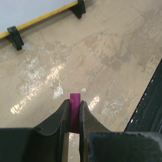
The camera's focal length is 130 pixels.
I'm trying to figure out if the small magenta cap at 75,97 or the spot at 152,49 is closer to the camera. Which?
the small magenta cap at 75,97
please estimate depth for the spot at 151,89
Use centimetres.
29.5 centimetres
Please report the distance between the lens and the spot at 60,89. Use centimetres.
23.2 centimetres
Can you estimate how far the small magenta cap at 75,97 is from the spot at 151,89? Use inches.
9.2 inches
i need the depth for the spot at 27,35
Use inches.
9.6 inches
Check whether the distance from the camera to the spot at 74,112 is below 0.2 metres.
yep
